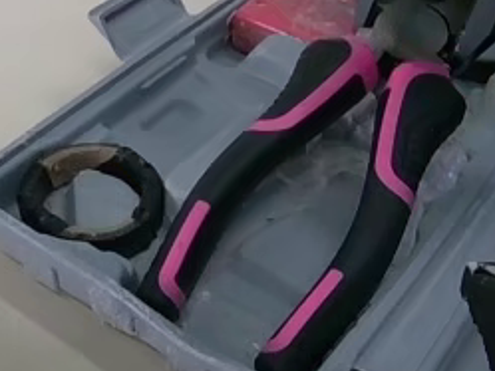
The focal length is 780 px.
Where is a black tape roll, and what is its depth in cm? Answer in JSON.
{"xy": [56, 167], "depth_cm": 24.7}
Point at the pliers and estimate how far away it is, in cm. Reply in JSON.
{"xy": [428, 6], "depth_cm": 22.7}
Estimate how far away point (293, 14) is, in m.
0.30
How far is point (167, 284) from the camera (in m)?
0.21
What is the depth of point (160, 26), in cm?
29.0
